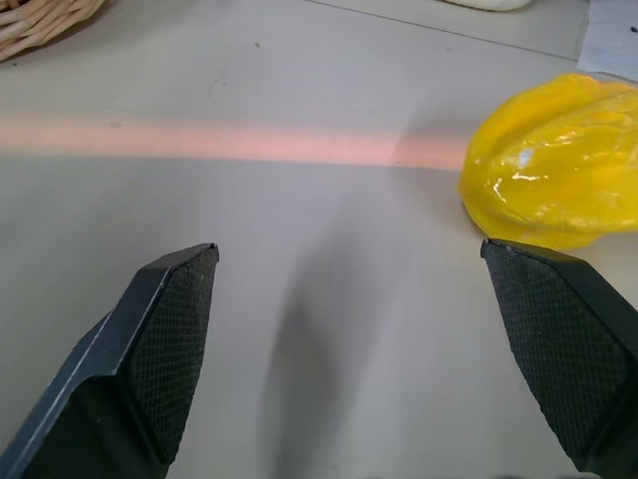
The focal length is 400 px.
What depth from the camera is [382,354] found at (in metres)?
0.126

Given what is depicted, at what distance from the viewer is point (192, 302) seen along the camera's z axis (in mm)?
81

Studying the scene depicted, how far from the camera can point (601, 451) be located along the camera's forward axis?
62 mm

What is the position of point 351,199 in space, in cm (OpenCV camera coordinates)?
(1.6, -1.7, 16.9)

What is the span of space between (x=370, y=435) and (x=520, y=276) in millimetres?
61

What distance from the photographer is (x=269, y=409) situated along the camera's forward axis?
0.112 meters

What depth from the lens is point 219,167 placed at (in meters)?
0.174

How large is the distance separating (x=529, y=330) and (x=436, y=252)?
7.3 centimetres

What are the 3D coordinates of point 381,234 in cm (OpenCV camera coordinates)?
(2.7, -0.2, 15.7)

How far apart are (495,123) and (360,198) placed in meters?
0.061

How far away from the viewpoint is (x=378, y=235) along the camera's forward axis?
15.7 cm

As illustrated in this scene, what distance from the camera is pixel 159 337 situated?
0.217ft

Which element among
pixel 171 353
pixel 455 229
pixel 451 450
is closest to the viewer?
pixel 171 353

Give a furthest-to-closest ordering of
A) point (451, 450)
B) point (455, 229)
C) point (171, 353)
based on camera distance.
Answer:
point (455, 229)
point (451, 450)
point (171, 353)

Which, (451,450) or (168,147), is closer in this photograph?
(451,450)

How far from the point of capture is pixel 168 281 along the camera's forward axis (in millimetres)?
71

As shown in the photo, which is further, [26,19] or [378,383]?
[26,19]

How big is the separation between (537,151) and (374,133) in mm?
82

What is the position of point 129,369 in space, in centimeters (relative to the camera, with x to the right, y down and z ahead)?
(-2.7, 1.9, 5.8)

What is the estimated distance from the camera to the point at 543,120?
0.478ft

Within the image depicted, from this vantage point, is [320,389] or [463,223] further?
[463,223]

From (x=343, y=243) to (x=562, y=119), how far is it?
0.295 ft
